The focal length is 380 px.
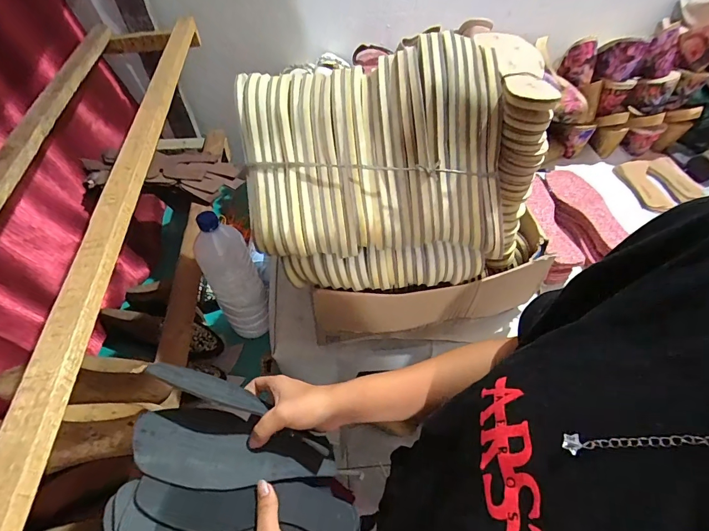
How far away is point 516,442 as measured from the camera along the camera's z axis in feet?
0.679

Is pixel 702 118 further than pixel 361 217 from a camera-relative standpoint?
Yes

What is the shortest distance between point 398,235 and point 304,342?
0.267 metres

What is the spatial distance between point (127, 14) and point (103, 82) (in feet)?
0.475

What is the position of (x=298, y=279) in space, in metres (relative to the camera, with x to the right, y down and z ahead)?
(-0.068, 0.017, 0.469)

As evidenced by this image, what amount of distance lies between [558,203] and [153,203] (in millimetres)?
951

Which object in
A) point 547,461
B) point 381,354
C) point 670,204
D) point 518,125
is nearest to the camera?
point 547,461

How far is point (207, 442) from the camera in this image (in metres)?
0.382

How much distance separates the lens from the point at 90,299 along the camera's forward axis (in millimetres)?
338

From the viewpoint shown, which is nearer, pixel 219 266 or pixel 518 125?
pixel 518 125

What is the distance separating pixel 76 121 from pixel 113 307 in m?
0.385

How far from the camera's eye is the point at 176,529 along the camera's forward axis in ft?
1.021

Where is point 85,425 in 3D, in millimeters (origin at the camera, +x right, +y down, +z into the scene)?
(-309, 185, 439)

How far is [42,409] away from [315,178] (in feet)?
1.029

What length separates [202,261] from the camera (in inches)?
24.33

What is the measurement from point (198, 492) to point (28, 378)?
0.548ft

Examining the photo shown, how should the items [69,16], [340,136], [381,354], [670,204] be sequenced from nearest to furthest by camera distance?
[340,136], [381,354], [69,16], [670,204]

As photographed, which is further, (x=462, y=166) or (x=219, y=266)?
(x=219, y=266)

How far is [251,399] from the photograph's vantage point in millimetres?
425

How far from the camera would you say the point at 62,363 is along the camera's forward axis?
11.60 inches

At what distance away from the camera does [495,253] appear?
0.447 m

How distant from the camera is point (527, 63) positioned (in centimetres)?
45.4

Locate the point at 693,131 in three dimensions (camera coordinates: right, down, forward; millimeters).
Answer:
(731, -290, 823)
